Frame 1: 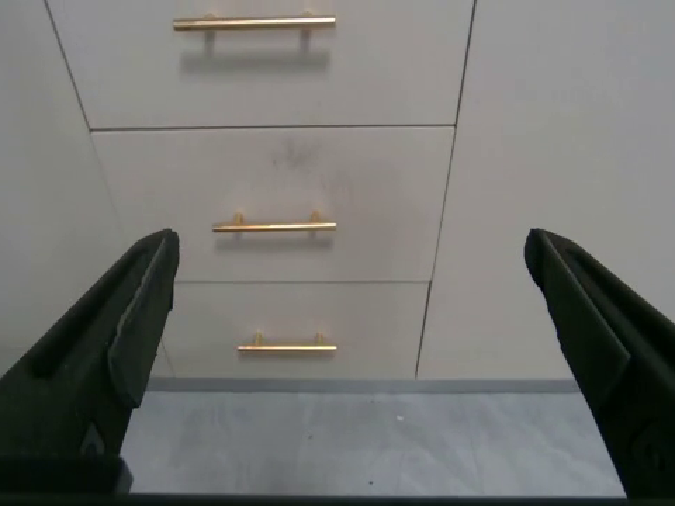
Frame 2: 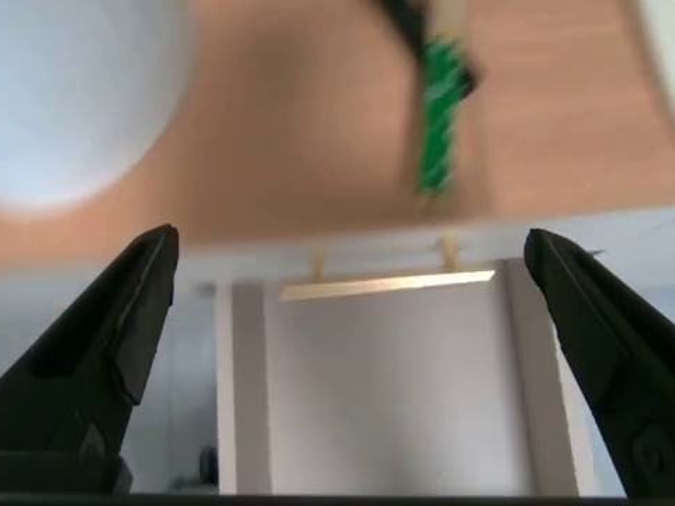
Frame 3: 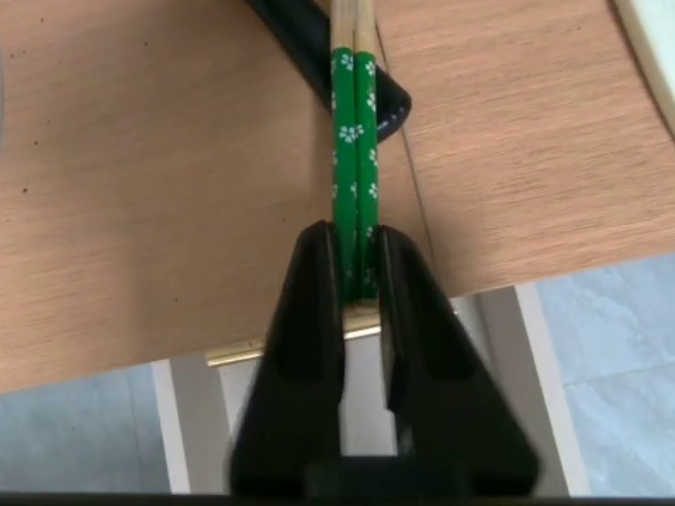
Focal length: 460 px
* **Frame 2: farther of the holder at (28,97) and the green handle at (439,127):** green handle
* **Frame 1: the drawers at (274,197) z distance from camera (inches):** 22.4
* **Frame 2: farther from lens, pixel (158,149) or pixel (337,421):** pixel (337,421)
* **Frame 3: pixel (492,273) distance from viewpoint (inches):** 5.8
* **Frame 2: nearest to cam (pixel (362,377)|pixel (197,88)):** pixel (197,88)
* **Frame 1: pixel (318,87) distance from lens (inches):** 19.0
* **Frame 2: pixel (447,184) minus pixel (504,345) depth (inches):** -14.7
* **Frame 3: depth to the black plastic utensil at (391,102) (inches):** 5.7
